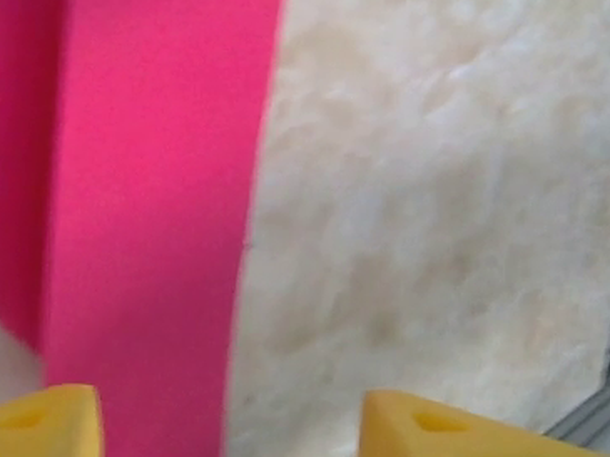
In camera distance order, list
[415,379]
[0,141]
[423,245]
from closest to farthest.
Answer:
[0,141]
[423,245]
[415,379]

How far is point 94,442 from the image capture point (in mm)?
90

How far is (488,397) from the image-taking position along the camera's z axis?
452mm

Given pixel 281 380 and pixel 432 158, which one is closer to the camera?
pixel 281 380

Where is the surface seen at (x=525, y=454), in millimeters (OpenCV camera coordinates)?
(23, 24, 76)

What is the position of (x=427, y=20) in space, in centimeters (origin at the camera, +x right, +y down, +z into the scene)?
(5.4, -9.3, 29.6)

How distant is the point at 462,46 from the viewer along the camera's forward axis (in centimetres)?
32.2

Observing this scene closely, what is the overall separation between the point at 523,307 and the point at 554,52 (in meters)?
0.17

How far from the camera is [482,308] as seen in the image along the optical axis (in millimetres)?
412

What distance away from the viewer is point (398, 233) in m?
0.33

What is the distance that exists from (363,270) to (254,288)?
69 mm

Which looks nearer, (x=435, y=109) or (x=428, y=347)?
(x=435, y=109)

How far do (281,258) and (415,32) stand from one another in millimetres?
117

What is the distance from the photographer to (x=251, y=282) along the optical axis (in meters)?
0.26

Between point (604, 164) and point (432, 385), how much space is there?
0.725 ft

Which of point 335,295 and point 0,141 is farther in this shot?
point 335,295

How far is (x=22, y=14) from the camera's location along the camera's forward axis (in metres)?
0.15

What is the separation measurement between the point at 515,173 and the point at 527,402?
19.3 centimetres

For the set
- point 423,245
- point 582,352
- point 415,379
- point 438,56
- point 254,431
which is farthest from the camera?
point 582,352

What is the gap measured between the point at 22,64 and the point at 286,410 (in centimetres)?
19.6

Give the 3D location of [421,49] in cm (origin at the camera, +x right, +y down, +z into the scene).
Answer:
(5.2, -8.1, 29.9)

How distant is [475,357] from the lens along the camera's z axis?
0.42m

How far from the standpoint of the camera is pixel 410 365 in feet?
1.20
